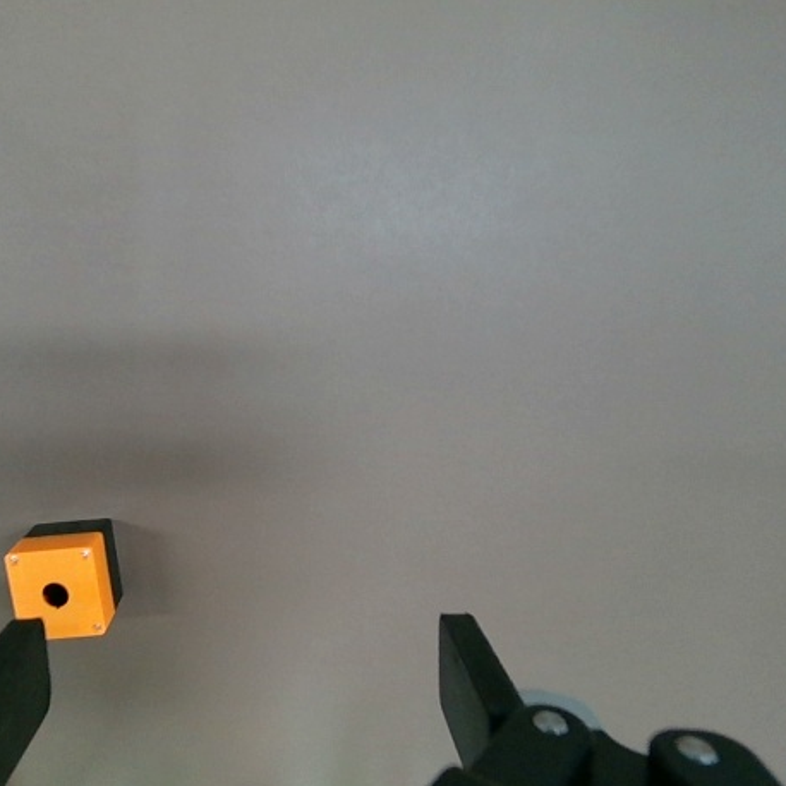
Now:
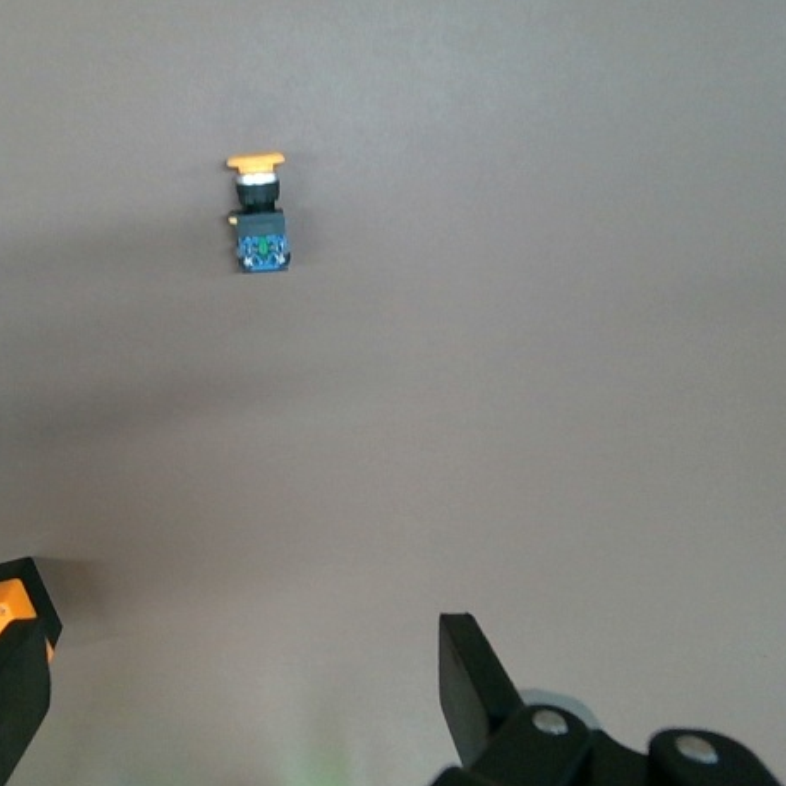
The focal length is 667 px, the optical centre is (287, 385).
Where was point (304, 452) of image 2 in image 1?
[378, 459]
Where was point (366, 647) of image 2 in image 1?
[403, 665]
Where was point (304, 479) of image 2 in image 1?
[373, 485]
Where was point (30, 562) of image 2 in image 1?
[109, 522]
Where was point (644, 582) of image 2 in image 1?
[678, 644]
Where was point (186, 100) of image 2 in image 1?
[332, 135]
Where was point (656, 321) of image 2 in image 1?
[711, 388]
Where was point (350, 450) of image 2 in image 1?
[420, 464]
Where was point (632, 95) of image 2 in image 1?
[708, 187]
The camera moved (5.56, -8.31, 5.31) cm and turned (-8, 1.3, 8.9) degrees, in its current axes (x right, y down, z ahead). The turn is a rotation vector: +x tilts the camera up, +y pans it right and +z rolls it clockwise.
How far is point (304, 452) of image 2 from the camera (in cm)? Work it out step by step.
In image 1: (378, 459)
Lens distortion: small
Corrected for the turn = (378, 459) rotated by (8, -1.3, -8.9) degrees = (365, 352)
Disparity in y = 352 − 452 = -100 px
Pixels from centre = 352 − 385 = -33 px
Depth = (focal length × move down − pixels from centre × move ahead) / disparity = (667 × (-8.31) − (-33) × 5.31) / (-100) = (-5542.77 − (-175.23)) / (-100) = -5367.54 / (-100) = 53.7 cm
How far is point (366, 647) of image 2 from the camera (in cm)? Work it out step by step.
In image 1: (403, 665)
Lens distortion: small
Corrected for the turn = (403, 665) rotated by (8, -1.3, -8.9) degrees = (416, 542)
Disparity in y = 542 − 647 = -105 px
Pixels from centre = 542 − 385 = 157 px
Depth = (focal length × move down − pixels from centre × move ahead) / disparity = (667 × (-8.31) − 157 × 5.31) / (-105) = (-5542.77 − 833.67) / (-105) = -6376.44 / (-105) = 60.7 cm
